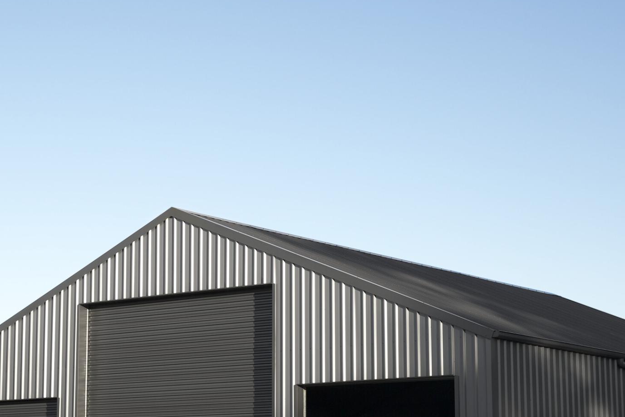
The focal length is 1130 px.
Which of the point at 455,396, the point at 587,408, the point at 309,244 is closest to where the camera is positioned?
the point at 455,396

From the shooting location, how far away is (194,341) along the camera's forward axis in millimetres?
19736

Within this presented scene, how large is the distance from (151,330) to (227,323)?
1803 millimetres

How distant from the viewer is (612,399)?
65.8 ft

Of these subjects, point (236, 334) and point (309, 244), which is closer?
point (236, 334)

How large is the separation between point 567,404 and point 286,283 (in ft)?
16.1

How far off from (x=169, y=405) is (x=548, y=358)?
21.6ft

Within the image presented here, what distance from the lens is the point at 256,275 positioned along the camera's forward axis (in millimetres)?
19009

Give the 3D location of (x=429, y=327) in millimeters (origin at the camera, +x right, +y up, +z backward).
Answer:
(1726, -1763, -16834)

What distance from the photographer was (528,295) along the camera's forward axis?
97.1ft

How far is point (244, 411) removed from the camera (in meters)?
18.9

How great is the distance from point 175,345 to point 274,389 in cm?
246

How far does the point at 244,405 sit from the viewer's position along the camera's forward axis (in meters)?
18.9

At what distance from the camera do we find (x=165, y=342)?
2012 centimetres

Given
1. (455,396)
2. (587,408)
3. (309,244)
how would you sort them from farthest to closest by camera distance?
(309,244), (587,408), (455,396)

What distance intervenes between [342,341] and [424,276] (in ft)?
23.3

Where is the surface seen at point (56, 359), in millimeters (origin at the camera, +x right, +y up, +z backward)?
(-4859, -2875, -21140)

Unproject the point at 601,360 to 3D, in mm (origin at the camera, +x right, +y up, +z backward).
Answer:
(5001, -2646, -19907)

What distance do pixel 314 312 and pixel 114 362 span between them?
4.61 metres

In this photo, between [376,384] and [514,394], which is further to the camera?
[376,384]

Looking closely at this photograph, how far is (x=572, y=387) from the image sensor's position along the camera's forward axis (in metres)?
18.7

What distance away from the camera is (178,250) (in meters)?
20.1
